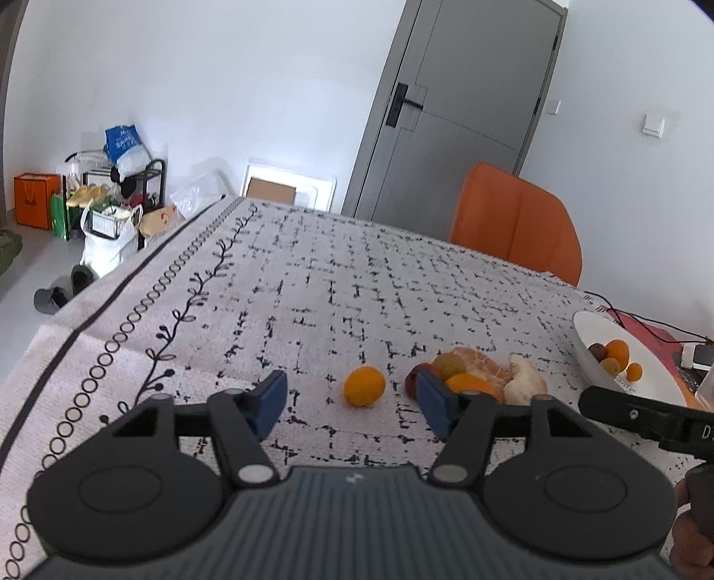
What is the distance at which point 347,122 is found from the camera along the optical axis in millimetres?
1467

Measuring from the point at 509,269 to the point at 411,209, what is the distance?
4.128 feet

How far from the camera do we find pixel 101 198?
124.8cm

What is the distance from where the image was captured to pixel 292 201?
160.8cm

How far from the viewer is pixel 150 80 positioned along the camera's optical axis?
121.9 centimetres

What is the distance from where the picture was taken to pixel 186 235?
31.3cm

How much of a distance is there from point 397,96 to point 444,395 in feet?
5.418

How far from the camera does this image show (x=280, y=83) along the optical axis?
1338mm

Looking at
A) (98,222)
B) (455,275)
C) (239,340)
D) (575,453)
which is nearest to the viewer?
(575,453)

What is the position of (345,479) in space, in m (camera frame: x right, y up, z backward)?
(-0.002, -0.035, -0.058)

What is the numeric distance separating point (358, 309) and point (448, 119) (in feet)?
5.145

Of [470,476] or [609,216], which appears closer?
[470,476]

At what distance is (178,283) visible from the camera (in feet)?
0.794

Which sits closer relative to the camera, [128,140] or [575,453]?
[575,453]

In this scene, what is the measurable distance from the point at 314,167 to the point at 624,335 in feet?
5.021

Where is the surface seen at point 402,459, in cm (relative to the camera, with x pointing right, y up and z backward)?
(2.7, -9.0, -16.9)

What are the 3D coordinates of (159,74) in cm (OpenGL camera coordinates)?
(-102.0, 116.8, -121.2)

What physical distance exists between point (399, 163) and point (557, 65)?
3.710 ft

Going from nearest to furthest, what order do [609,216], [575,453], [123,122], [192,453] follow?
1. [575,453]
2. [192,453]
3. [609,216]
4. [123,122]

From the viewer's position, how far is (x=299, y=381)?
0.197 metres

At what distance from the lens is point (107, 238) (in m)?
1.188

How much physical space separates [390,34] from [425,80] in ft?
0.988

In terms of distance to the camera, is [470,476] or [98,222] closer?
[470,476]
